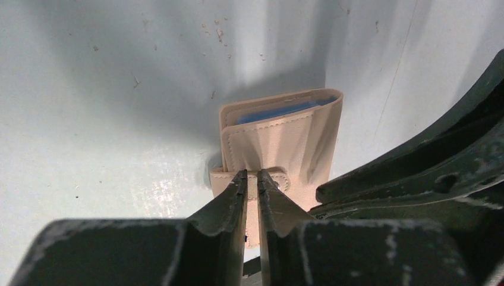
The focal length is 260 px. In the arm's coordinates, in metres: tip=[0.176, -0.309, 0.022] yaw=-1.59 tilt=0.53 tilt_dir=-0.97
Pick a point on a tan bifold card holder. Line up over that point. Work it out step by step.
Tan bifold card holder: at (284, 144)
Going straight down, the gripper lands at: (240, 161)
Error right in the image: about 0.021 m
Error up in the image: about 0.016 m
Image right, in the arm's axes = (cos(yaw), sin(yaw)) = (cos(-1.59), sin(-1.59)) = (-0.019, -1.000)
Image up, in the arm's axes = (-sin(yaw), cos(yaw)) = (1.000, -0.019)
Move = error right * image right + error up * image up = 0.021 * (-0.019, -1.000) + 0.016 * (1.000, -0.019) = (0.016, -0.021) m
Goal = tip + move = (0.176, -0.309) + (0.016, -0.021) = (0.192, -0.330) m
Length of the move = sqrt(0.016^2 + (-0.021)^2) = 0.026 m
Lined up before moving (within 0.02 m)? 0.026 >= 0.02, so no
